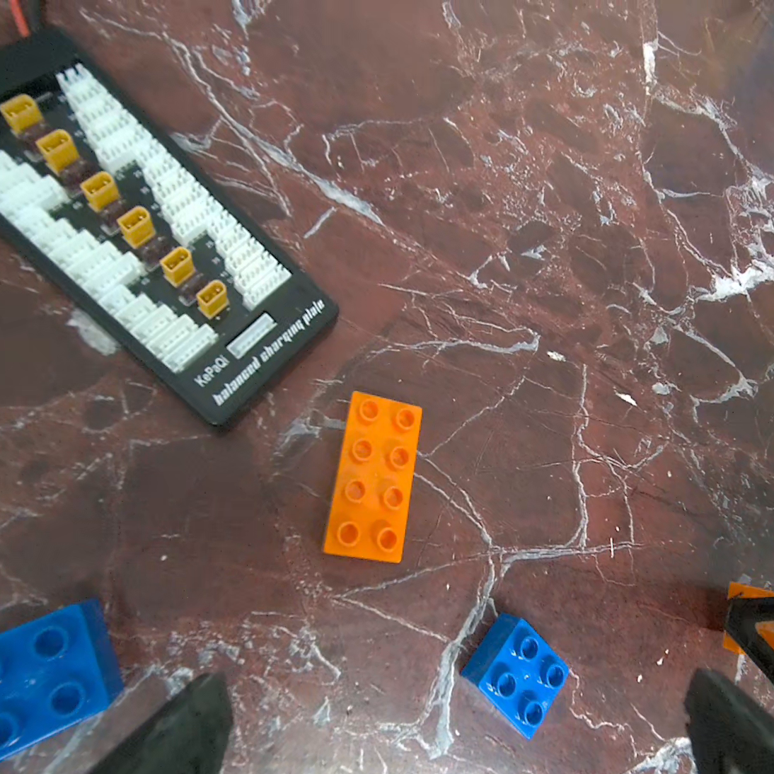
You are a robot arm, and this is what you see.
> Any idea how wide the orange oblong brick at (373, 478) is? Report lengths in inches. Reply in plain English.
The width of the orange oblong brick at (373, 478) is 1.2 in.
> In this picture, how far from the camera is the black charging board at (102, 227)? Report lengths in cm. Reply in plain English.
The camera sees the black charging board at (102, 227) at a depth of 17.2 cm.
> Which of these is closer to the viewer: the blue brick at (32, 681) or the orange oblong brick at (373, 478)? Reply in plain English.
Measured from the camera, the closer of the blue brick at (32, 681) and the orange oblong brick at (373, 478) is the blue brick.
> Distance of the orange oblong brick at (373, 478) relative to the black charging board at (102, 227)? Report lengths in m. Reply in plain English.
Going straight from the black charging board at (102, 227) to the orange oblong brick at (373, 478) covers 0.131 m.
